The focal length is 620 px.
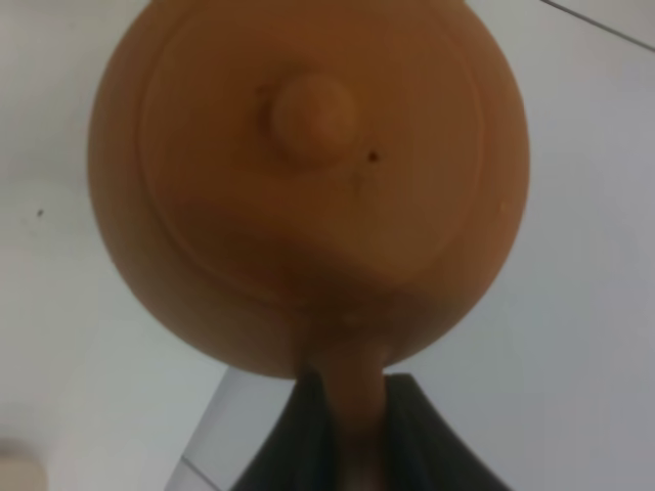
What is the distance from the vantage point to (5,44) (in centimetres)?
16.9

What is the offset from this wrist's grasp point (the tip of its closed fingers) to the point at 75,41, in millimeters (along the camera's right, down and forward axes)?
(-77, -90, 65)

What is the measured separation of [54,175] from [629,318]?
375 mm

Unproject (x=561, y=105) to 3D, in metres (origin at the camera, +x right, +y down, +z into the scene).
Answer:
(0.150, -0.091, 0.408)

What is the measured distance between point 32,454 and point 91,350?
6.0 cm

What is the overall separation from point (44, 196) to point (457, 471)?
0.174 meters

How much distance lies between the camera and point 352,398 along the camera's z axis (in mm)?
104

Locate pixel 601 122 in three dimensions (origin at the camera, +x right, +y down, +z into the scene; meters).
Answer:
(0.175, -0.080, 0.406)

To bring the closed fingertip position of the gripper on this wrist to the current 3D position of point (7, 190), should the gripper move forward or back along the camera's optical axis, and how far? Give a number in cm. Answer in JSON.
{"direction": "forward", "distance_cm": 7.5}

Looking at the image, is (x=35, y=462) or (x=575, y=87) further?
(x=575, y=87)

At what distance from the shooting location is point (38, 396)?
0.267m

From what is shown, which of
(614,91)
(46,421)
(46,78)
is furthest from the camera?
(614,91)

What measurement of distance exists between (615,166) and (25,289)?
1.164 feet

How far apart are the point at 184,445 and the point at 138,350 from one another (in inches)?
6.22

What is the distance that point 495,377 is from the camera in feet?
1.453

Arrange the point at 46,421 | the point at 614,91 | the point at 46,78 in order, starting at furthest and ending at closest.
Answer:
the point at 614,91
the point at 46,421
the point at 46,78

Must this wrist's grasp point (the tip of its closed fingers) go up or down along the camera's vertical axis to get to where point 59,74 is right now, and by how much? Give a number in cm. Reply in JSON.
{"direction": "up", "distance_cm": 8.1}

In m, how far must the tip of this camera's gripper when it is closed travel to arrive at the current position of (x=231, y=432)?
0.381

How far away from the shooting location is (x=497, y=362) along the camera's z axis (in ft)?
1.444

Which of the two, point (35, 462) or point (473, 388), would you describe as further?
point (473, 388)

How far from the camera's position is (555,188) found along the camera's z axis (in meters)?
0.416

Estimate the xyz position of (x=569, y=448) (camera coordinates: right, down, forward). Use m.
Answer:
(0.169, 0.143, 0.445)

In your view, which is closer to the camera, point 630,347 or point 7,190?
point 7,190

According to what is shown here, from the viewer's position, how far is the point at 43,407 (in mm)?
275

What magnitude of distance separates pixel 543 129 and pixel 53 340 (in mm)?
319

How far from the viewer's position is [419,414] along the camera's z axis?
3.83 inches

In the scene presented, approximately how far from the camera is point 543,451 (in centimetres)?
44.8
